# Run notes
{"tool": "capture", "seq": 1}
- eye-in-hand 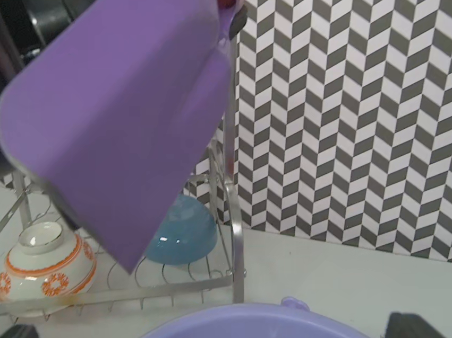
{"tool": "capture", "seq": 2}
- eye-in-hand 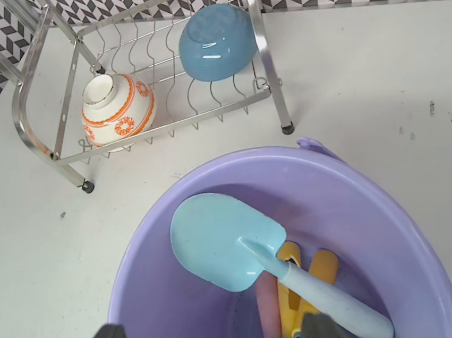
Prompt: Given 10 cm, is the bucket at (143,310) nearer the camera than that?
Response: No

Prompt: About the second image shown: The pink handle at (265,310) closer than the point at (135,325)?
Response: No

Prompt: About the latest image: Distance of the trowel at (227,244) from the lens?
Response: 30.1 cm

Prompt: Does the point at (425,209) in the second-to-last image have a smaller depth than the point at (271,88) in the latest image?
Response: No

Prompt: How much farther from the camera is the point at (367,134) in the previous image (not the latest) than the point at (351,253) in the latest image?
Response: 19.7 cm

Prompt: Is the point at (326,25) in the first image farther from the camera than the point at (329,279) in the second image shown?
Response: Yes

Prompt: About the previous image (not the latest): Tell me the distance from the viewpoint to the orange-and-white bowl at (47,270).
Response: 38.1 cm

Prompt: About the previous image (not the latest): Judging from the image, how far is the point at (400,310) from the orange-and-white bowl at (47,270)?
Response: 42.5 cm

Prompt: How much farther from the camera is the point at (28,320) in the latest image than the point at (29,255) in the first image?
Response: 8.2 cm

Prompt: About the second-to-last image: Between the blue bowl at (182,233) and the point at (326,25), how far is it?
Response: 32.0 cm

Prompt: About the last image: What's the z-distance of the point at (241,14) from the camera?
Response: 45.8 cm

